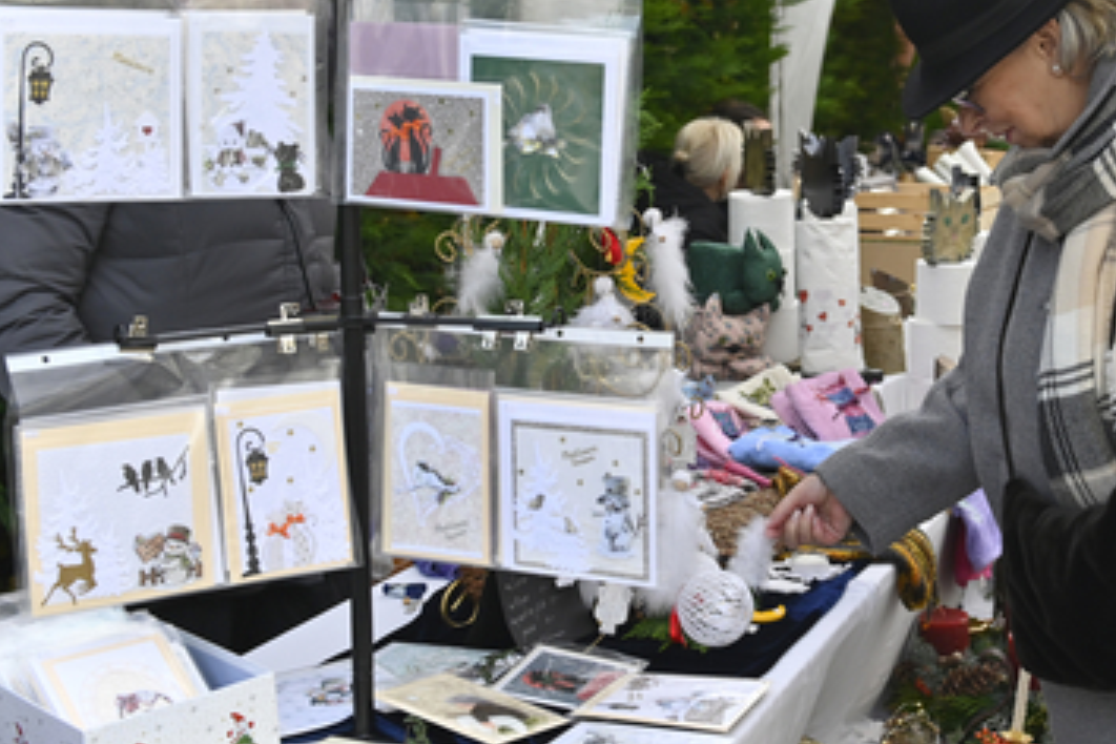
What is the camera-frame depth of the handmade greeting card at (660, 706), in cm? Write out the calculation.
Edge pixels: (588, 700), (750, 711)
True span across the line of sight ≈ 20.3 cm
Span in the image = √((750 − 588)² + (711 − 700)²) = 162 px
Focal length ≈ 1540 px
Distance = focal length × true span / span in the image = 1540 × 20.3 / 162 = 193.0 cm
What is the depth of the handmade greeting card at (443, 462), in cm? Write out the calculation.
Edge pixels: (439, 384), (435, 560)
True span across the line of sight ≈ 20.5 cm
Span in the image = √((439 − 435)² + (560 − 384)²) = 176 px
Distance = focal length × true span / span in the image = 1540 × 20.5 / 176 = 179.4 cm
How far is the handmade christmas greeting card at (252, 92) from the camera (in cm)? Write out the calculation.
Edge pixels: (252, 10), (252, 197)
True span across the line of sight ≈ 20.2 cm
Span in the image = 197 − 10 = 187 px
Distance = focal length × true span / span in the image = 1540 × 20.2 / 187 = 166.4 cm
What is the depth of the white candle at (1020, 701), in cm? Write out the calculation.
Edge pixels: (1023, 666), (1016, 737)
True span across the line of sight ≈ 11.8 cm
Span in the image = √((1023 − 1016)² + (737 − 666)²) = 71 px
Distance = focal length × true span / span in the image = 1540 × 11.8 / 71 = 255.9 cm
